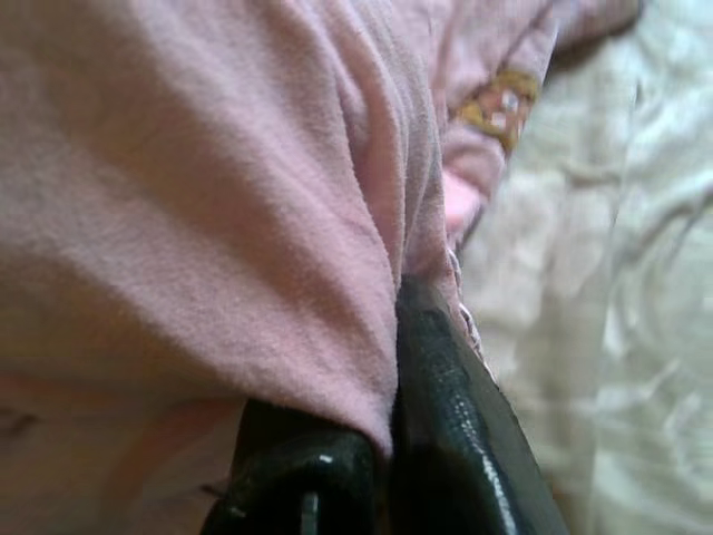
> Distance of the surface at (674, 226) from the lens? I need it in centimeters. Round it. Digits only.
28
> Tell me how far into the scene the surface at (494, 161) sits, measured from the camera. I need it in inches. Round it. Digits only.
11
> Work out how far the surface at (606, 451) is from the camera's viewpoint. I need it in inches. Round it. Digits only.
9
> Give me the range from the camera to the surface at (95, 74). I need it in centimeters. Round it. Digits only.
7
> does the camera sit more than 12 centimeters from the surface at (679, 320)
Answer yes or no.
yes
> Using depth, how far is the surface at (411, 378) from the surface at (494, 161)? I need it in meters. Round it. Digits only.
0.24
